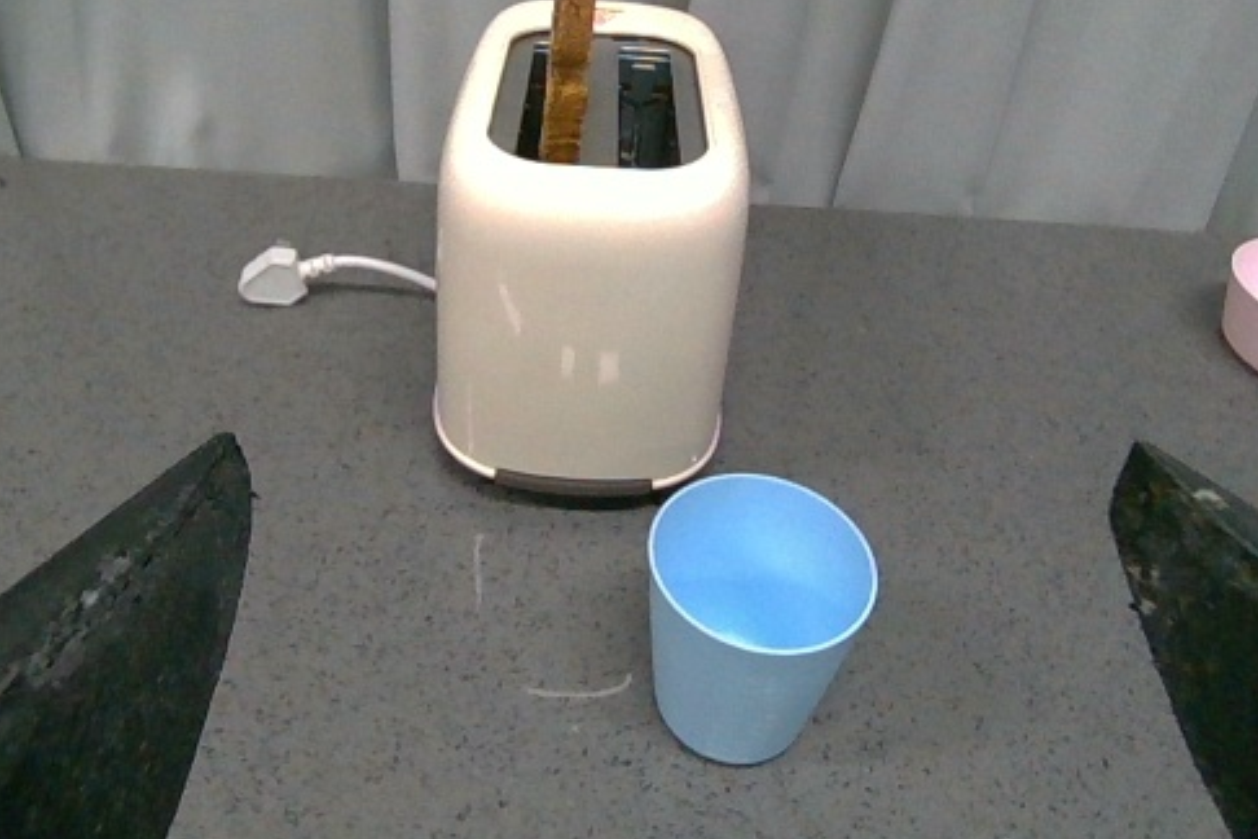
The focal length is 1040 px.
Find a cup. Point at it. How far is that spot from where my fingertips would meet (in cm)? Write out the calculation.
Where the fingertips would meet: pixel (668, 502), depth ≈ 10.2 cm
Cup: pixel (762, 568), depth ≈ 39.9 cm
Ahead = object depth - fingertip depth = 39.9 - 10.2 = 29.7 cm
Right of the fingertips ≈ 6.2 cm
Down from the fingertips ≈ 8.8 cm
Straight-line distance = √(ahead² + right² + down²) = √(29.7² + 6.2² + 8.8²) = 31.6 cm
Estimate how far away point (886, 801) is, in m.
0.367
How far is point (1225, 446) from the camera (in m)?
0.539
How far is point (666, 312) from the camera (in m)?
0.419
